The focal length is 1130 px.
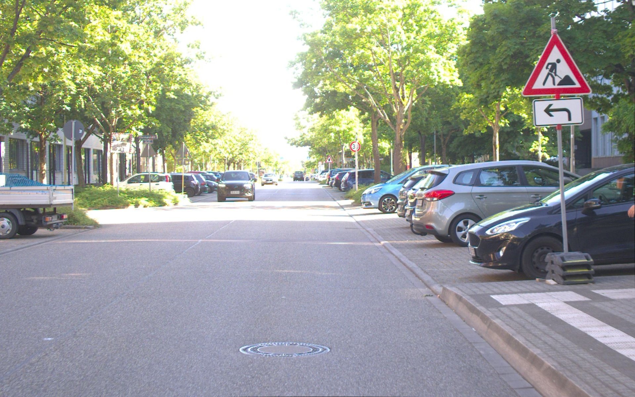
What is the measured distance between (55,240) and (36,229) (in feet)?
9.97

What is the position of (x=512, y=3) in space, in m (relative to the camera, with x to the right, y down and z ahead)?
(5.34, -5.13, 30.65)

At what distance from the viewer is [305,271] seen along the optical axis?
1695cm

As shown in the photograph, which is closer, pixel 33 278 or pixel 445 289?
pixel 445 289

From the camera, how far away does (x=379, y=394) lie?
790 cm

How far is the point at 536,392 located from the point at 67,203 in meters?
20.4

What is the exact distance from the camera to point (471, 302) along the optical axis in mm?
12180

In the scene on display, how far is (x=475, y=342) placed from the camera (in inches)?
407

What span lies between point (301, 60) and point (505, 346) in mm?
43968

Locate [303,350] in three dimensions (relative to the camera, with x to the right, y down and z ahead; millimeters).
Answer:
(-104, 1340, 9769)

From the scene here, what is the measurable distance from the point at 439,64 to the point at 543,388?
38746mm

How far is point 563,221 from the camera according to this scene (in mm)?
14210

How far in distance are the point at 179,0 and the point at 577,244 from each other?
43780 millimetres

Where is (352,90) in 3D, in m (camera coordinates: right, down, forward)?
(1.99, -5.57, 61.01)

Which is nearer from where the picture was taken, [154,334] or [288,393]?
[288,393]

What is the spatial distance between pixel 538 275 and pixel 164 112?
52590 millimetres

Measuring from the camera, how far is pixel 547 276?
14.3 metres

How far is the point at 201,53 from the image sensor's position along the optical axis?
5108 cm

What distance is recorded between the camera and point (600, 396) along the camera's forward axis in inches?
275

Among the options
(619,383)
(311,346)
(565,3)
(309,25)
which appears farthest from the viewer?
(309,25)

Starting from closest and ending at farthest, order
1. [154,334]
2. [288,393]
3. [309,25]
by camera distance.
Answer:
1. [288,393]
2. [154,334]
3. [309,25]

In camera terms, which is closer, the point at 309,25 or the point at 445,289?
the point at 445,289

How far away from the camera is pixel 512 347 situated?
9540 mm
